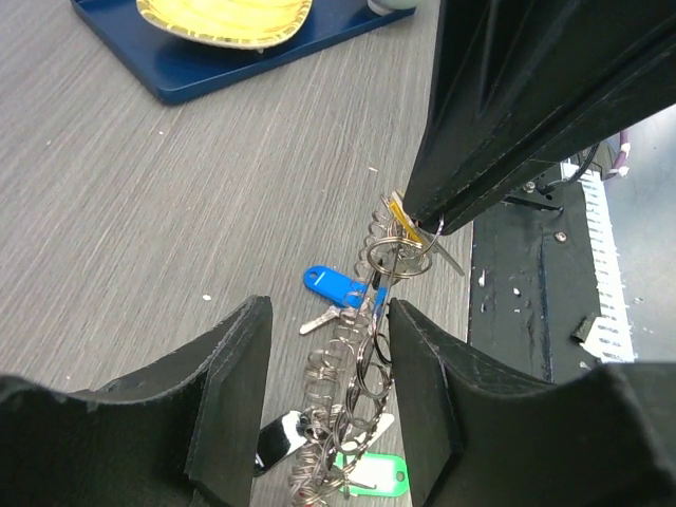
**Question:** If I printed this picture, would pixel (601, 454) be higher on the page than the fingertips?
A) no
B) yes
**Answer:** A

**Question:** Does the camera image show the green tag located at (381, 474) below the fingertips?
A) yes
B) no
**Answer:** A

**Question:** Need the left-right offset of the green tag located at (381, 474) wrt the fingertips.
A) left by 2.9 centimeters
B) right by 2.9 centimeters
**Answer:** B

